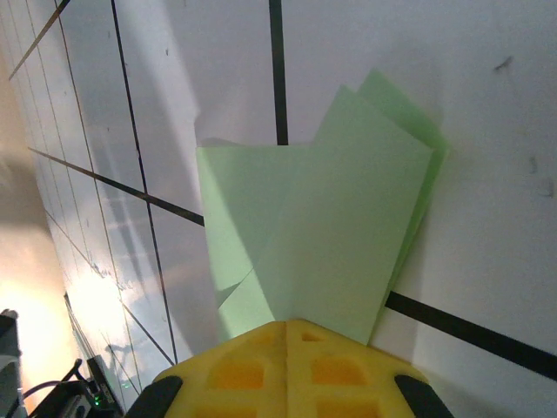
Can you tell if the gridded counter at (496, 113) is more than 7.8 centimeters away from the camera? -> no
Assess if the spot at pixel (146, 291) is at a larger distance from the camera than the spot at pixel (418, 275). -> yes
Which is farther from the spot the photo was taken from, the spot at pixel (123, 94) or the spot at pixel (112, 128)? -> spot at pixel (112, 128)
